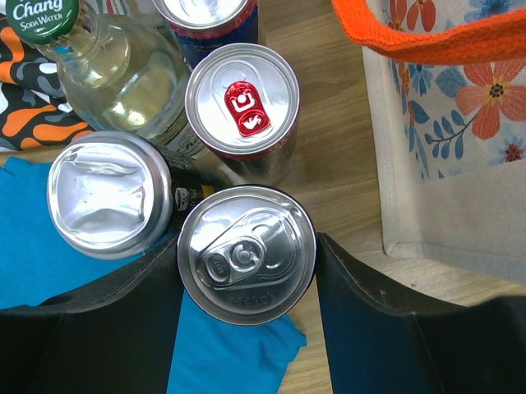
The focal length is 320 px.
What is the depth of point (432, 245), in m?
0.229
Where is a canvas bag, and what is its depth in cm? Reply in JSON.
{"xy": [446, 88], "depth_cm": 16.9}
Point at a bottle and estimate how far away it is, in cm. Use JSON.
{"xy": [123, 77], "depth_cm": 14.8}
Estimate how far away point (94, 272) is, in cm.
26.2
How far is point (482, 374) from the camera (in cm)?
4.0
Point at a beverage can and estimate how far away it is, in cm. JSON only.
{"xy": [121, 190], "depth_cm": 12.8}
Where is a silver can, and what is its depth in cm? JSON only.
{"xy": [247, 244], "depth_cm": 12.3}
